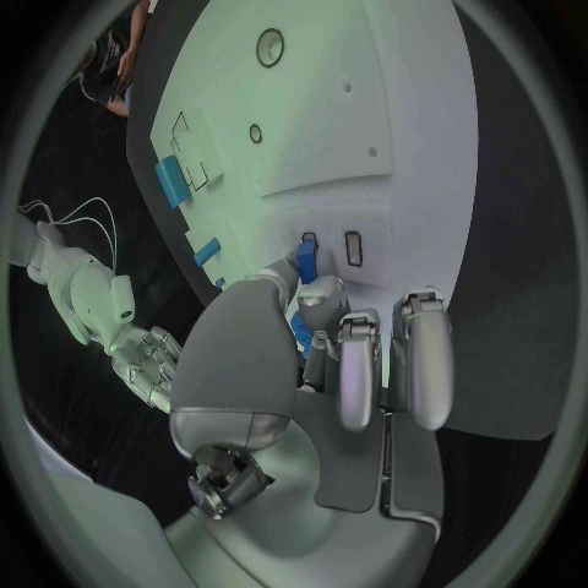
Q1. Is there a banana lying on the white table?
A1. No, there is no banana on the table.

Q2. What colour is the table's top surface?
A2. The table's top surface is white.

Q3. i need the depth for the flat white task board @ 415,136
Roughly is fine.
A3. 6 centimetres

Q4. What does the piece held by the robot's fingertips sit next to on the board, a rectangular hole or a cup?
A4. The held piece is next to a dark-outlined rectangular hole.

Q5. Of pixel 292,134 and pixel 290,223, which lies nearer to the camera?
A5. Pixel 292,134

